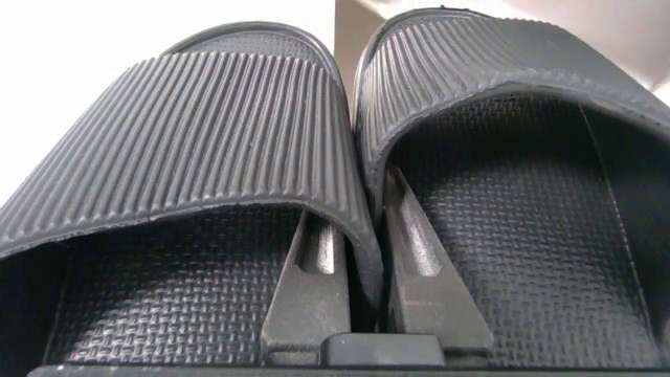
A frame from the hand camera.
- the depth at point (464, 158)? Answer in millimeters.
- 140 millimeters.
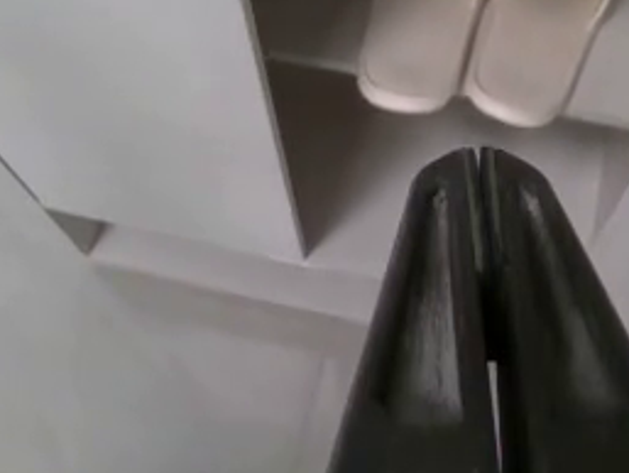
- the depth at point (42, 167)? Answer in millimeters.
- 809 millimeters.
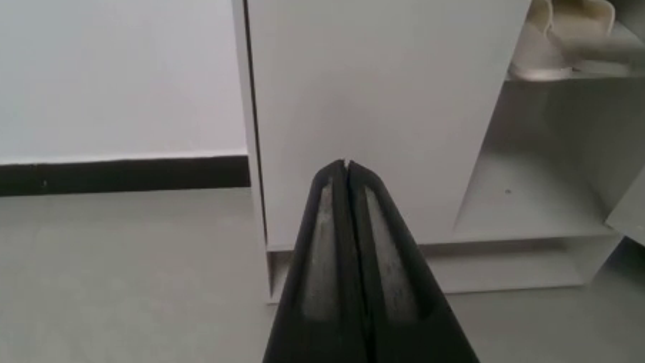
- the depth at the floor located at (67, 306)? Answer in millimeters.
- 651 millimeters.
